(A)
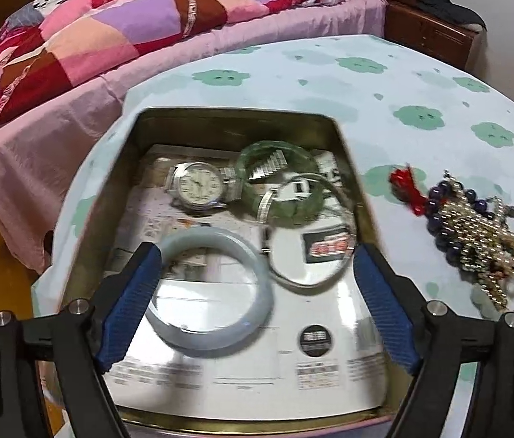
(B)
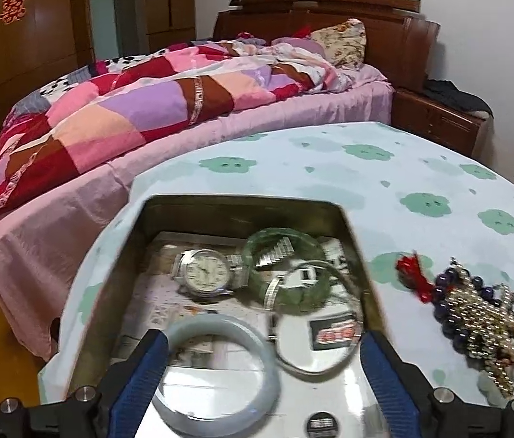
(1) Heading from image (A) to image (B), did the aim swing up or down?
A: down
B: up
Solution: B
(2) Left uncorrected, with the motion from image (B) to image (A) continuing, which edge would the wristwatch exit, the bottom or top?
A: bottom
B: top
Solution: B
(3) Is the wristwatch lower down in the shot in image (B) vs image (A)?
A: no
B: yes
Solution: B
